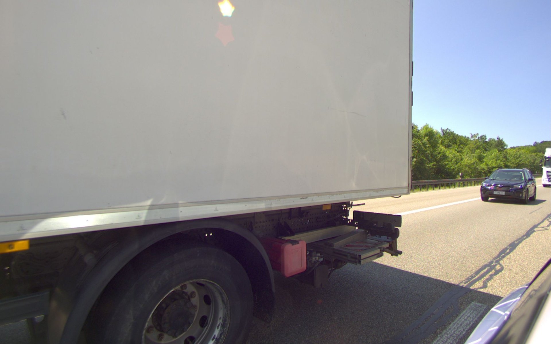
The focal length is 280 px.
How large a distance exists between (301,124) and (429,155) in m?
39.6

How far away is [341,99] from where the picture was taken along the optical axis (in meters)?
2.72

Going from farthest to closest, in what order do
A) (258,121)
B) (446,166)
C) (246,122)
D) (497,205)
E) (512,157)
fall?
(512,157)
(446,166)
(497,205)
(258,121)
(246,122)

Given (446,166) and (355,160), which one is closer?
(355,160)

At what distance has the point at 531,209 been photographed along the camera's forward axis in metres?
11.2

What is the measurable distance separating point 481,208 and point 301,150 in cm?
1237

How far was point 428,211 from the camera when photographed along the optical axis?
1051cm

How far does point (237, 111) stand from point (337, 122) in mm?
1192

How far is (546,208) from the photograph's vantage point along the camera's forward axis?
11.7 m

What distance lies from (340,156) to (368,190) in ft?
1.86

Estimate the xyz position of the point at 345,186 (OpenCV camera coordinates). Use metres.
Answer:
(0.73, 0.16, 2.80)

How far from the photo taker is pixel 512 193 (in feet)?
44.7

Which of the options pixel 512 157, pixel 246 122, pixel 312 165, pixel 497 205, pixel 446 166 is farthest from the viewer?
pixel 512 157

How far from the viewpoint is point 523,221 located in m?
8.60

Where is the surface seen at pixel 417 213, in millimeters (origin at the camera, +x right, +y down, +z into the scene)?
(5080, 1504, 9934)

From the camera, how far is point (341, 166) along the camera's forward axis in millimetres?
2756

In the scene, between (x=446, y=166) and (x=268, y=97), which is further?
(x=446, y=166)

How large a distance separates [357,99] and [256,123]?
56.6 inches

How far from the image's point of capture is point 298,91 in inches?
87.8

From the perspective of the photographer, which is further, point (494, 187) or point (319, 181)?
point (494, 187)

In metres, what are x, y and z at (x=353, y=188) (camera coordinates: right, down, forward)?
(0.81, 0.19, 2.81)

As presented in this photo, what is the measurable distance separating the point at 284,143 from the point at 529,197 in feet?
55.1

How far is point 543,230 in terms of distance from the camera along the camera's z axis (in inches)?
286
